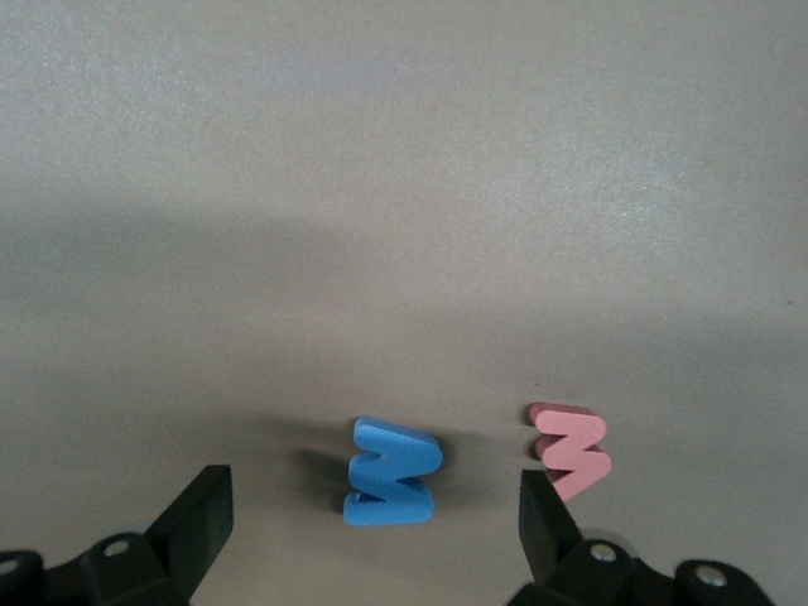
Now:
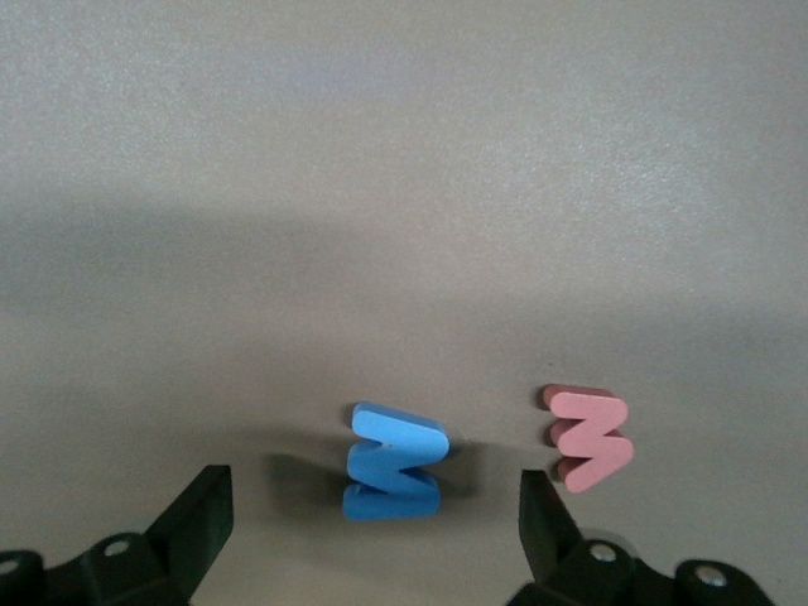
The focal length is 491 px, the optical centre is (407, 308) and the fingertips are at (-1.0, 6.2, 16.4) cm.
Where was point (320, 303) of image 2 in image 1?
[317, 312]
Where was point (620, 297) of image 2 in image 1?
[601, 324]
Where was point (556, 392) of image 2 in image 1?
[541, 409]
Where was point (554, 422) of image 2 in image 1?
[539, 437]
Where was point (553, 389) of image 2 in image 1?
[538, 407]
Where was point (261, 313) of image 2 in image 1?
[258, 319]
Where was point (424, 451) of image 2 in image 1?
[420, 463]
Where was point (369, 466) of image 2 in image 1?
[368, 476]
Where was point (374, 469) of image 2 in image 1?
[373, 478]
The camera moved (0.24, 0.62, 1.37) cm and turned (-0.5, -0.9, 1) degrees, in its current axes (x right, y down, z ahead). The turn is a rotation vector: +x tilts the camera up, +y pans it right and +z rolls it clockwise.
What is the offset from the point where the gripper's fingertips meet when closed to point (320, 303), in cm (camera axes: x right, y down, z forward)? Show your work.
In image 1: (317, 312)
Lens distortion: small
Corrected for the turn = (317, 312) rotated by (0.5, 0.9, -1) degrees = (325, 309)
Parallax in y = 309 - 303 = 6 px, too small to triangulate
Depth ≈ 15.2 cm
Right of the camera = (x - centre x) · depth / focal length = (320 - 407) · 15.2 / 491 = -2.7 cm
Down from the camera = (y - centre y) · depth / focal length = (303 - 308) · 15.2 / 491 = -0.2 cm
From the fingertips = (right, down, depth) - fingertips = (-2.7, -0.2, 15.2) - (-1.0, 6.2, 16.4) = (-1.7, -6.4, -1.2) cm
Is that point where the fingertips would close? no
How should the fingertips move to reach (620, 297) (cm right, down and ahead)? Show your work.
In image 1: (601, 324)
Lens distortion: small
Corrected for the turn = (601, 324) rotated by (0.5, 0.9, -1) degrees = (610, 316)
Parallax in y = 316 - 297 = 19 px
Pixels from centre = 316 - 308 = 8 px
Depth = (focal length · move down - pixels from centre · move ahead) / parallax = (491 · 0.62 - 8 · 1.37) / 19 = (304.42 - 10.96) / 19 = 293.46 / 19 = 15.4 cm
Right of the camera = (x - centre x) · depth / focal length = (620 - 407) · 15.4 / 491 = 6.7 cm
Down from the camera = (y - centre y) · depth / focal length = (297 - 308) · 15.4 / 491 = -0.3 cm
From the fingertips = (right, down, depth) - fingertips = (6.7, -0.3, 15.4) - (-1.0, 6.2, 16.4) = (7.7, -6.5, -1.0) cm
Is that point where the fingertips would close? no
